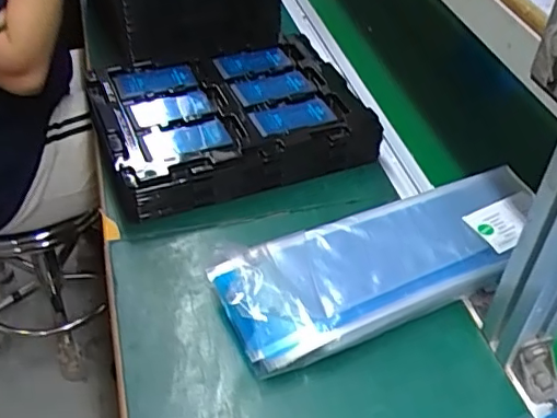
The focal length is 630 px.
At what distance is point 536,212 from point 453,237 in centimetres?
13.5

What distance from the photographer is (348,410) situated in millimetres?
478

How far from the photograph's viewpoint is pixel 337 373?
505 millimetres

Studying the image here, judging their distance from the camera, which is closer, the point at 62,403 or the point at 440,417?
the point at 440,417

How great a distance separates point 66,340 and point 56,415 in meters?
0.153

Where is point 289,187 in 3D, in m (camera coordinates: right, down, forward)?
(0.011, -0.022, 0.652)

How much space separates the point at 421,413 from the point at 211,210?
0.276 metres

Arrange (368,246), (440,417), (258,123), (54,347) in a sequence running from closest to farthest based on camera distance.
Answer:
(440,417), (368,246), (258,123), (54,347)

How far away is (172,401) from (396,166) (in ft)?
1.214

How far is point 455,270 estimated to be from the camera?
1.782ft

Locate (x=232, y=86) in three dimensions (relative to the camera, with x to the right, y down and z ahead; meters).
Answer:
(-0.051, -0.136, 0.702)

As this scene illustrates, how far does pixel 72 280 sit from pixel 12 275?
128 millimetres

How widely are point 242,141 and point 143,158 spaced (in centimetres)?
9.7

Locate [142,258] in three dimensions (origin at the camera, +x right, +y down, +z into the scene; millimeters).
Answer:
(-124, 45, 574)

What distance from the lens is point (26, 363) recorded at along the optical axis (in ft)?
4.126

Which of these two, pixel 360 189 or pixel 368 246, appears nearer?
pixel 368 246

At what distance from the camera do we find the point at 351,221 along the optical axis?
578 mm

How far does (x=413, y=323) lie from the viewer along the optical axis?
0.532 m

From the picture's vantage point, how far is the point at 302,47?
2.516ft

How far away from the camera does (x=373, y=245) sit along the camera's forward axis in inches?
21.65

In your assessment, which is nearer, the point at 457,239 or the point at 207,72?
the point at 457,239

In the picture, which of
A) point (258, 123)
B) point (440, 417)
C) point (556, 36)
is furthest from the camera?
point (258, 123)

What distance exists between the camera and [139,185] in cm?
58.8
